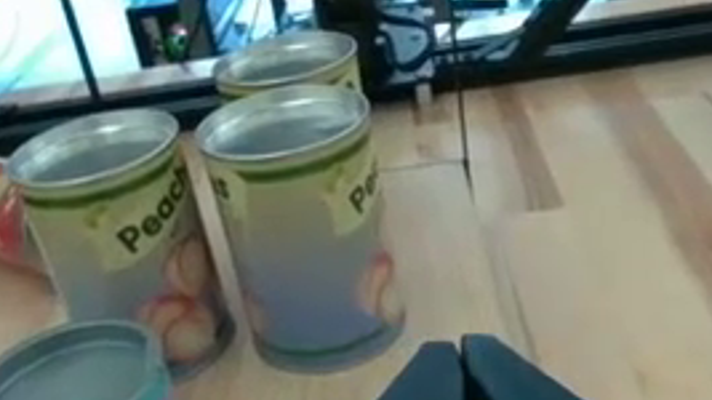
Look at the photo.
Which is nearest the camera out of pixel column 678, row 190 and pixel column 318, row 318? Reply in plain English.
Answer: Pixel column 318, row 318 is nearer.
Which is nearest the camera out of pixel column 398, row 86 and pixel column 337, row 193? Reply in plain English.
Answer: Pixel column 337, row 193 is nearer.
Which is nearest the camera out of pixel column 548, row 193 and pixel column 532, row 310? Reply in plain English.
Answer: Pixel column 532, row 310 is nearer.
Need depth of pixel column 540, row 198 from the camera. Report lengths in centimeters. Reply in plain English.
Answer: Looks like 54.2 centimeters.
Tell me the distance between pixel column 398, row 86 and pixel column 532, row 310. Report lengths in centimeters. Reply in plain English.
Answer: The distance is about 32.0 centimeters.
